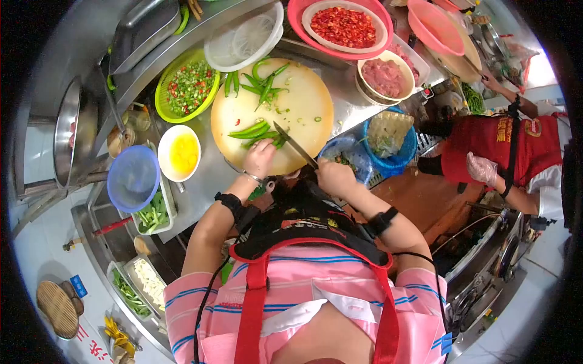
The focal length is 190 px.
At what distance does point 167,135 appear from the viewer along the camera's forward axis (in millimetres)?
483

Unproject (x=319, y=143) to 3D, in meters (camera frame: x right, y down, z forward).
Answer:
(0.075, -0.117, 0.513)

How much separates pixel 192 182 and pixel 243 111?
29.0 cm

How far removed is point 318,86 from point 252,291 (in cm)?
52.8

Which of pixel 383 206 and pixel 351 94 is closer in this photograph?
pixel 383 206

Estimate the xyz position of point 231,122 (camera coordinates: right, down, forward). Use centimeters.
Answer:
(-18.0, -18.5, 50.8)

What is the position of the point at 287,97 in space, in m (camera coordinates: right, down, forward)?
(-0.017, -0.256, 0.503)

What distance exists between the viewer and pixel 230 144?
51.7 cm

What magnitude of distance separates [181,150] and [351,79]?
0.578 meters

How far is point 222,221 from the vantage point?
0.371m

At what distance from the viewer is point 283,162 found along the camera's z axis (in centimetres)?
53.0

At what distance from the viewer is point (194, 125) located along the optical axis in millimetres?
539

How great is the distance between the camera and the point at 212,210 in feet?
1.230

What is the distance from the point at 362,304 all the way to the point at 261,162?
37.3 cm

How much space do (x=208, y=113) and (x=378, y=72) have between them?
535mm

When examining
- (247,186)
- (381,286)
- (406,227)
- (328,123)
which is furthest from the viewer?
(328,123)

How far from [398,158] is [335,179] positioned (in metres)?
0.837

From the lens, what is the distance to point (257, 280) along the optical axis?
21.0cm

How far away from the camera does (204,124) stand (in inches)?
21.30

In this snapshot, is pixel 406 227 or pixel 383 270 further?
pixel 406 227

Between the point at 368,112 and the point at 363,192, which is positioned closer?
the point at 363,192

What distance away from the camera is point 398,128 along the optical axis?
37.62 inches

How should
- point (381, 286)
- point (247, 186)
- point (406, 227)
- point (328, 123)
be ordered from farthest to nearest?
point (328, 123), point (247, 186), point (406, 227), point (381, 286)
